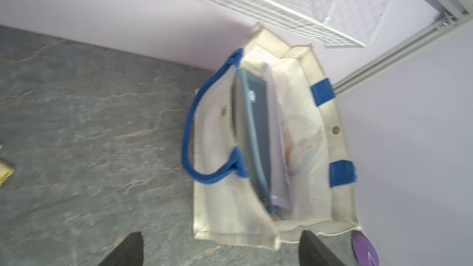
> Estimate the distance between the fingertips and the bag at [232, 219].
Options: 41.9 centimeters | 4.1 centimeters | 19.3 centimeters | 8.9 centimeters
19.3 centimeters
